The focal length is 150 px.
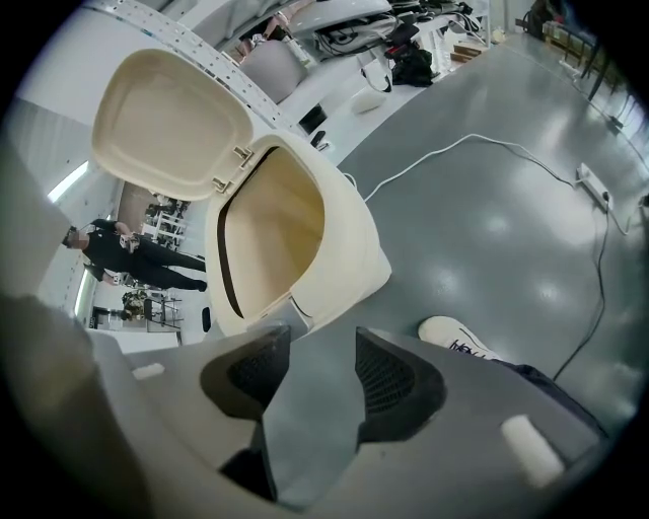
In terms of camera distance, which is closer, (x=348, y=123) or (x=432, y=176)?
(x=432, y=176)

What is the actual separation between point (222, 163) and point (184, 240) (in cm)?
413.3

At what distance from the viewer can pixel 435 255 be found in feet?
1.157

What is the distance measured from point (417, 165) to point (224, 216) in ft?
1.822

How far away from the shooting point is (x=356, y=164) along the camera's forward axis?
52.8cm

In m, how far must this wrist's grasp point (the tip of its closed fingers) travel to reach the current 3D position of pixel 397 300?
0.346

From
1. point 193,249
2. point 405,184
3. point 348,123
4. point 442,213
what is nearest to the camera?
point 442,213

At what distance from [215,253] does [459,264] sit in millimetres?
525

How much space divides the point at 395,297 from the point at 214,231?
43.7 centimetres

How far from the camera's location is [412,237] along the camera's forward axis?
1.284 ft

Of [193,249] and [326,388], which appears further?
[193,249]

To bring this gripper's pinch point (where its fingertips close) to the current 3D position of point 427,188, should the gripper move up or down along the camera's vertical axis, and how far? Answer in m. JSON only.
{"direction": "up", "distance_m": 0.257}

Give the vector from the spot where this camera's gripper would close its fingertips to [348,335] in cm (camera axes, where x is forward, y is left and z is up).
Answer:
(31.6, -7.5, -18.1)

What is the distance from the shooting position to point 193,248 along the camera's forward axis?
2481mm

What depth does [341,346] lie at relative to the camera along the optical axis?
1.387 feet

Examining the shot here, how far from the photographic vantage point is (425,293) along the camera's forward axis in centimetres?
34.9

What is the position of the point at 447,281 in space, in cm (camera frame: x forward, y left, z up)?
(32.6, -31.0, -6.4)

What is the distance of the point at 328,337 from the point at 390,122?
85.4 cm

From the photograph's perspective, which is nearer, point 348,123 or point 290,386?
point 290,386

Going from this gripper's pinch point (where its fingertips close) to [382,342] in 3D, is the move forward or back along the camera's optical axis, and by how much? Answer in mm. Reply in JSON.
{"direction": "back", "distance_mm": 39}

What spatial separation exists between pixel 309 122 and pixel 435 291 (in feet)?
4.326

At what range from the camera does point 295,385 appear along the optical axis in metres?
0.461

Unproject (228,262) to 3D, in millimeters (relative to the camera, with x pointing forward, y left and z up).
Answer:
(221, 154, -9)

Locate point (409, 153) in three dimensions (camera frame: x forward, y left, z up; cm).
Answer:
(42.9, -28.7, 35.2)

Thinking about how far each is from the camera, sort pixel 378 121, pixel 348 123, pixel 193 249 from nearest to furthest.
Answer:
1. pixel 378 121
2. pixel 348 123
3. pixel 193 249

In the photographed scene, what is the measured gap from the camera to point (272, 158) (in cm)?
21.0

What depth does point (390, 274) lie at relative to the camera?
404 millimetres
